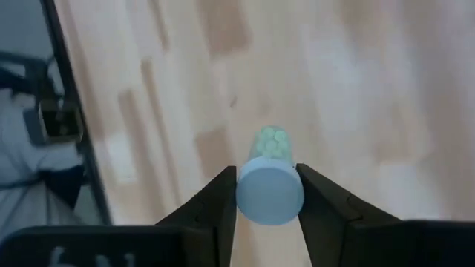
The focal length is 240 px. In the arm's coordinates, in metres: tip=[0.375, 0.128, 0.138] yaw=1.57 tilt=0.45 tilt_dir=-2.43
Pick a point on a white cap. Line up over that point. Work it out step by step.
White cap: at (270, 194)
Going straight down, the gripper lands at: (263, 175)
Error right in the image ≈ 0.007 m
Error up in the image ≈ -0.003 m
Image right, in the arm's axes = (cos(yaw), sin(yaw)) = (cos(1.57), sin(1.57)) = (0.001, 1.000)
Image up, in the arm's axes = (-sin(yaw), cos(yaw)) = (-1.000, 0.001)
Move = error right * image right + error up * image up = 0.007 * (0.001, 1.000) + (-0.003) * (-1.000, 0.001) = (0.003, 0.007) m
Goal = tip + move = (0.375, 0.128) + (0.003, 0.007) = (0.378, 0.135) m
Distance to move = sqrt(0.003^2 + 0.007^2) = 0.008 m
Lined up before the move (within 0.02 m)? 0.008 < 0.02, so yes
